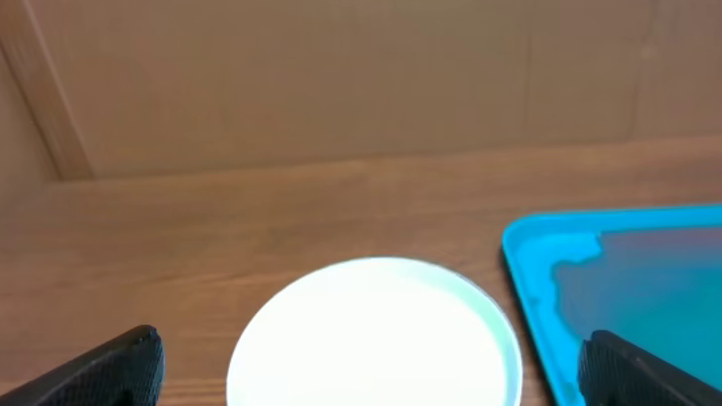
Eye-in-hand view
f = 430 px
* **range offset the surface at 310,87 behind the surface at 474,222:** 14.7 centimetres
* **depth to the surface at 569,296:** 33.8 centimetres
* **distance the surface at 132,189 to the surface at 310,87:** 29.8 centimetres
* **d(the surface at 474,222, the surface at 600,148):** 25.4 centimetres
